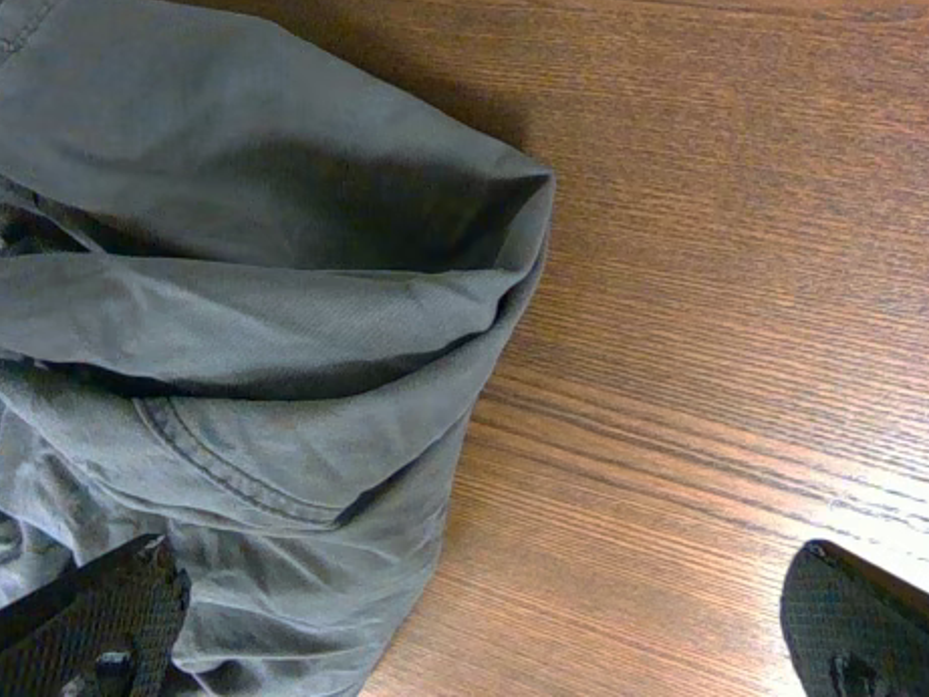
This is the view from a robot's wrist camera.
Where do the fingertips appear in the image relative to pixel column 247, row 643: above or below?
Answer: above
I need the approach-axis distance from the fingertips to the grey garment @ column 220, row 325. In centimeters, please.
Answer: 9.0 cm
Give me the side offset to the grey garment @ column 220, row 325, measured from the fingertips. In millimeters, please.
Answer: 72 mm to the left
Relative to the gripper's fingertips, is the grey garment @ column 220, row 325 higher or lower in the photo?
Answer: higher
